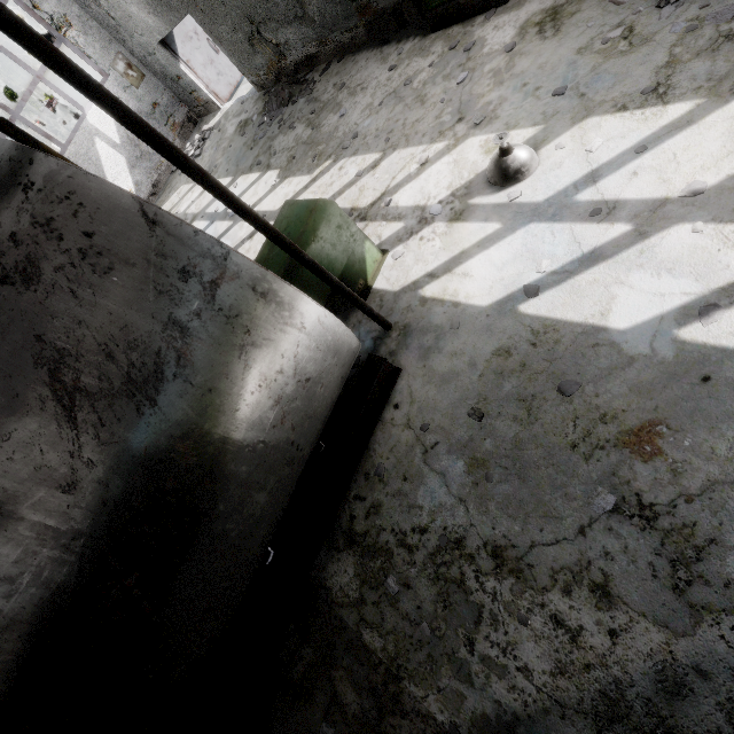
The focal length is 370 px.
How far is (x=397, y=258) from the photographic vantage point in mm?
5078

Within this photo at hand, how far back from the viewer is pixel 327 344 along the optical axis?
120 inches

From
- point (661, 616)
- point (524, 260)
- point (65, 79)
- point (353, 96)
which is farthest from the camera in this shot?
point (353, 96)

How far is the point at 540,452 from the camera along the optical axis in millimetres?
3232

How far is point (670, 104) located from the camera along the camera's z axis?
363 centimetres

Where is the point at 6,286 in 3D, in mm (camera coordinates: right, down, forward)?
(-2021, -453, 2057)

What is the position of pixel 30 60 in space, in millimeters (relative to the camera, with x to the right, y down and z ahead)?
(-13493, -12297, 14711)

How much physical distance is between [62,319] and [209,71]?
45.0 feet

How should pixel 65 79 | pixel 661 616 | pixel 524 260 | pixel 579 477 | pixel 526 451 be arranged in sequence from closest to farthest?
pixel 65 79 → pixel 661 616 → pixel 579 477 → pixel 526 451 → pixel 524 260

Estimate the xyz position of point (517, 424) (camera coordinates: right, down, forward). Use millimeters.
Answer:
(1407, 540, 3424)

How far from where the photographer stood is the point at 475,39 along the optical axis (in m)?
5.76

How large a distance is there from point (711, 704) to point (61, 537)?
400 cm

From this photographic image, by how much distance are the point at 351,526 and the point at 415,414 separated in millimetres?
1434

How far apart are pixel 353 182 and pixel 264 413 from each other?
5.08m

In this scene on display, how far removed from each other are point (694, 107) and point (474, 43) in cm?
371

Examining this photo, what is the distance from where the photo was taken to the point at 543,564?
2.95m

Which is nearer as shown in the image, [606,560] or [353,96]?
[606,560]

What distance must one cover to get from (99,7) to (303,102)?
735cm

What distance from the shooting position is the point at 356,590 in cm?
378

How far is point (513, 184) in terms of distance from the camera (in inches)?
172

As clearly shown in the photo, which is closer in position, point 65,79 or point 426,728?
point 65,79

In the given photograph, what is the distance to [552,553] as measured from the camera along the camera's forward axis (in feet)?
9.64
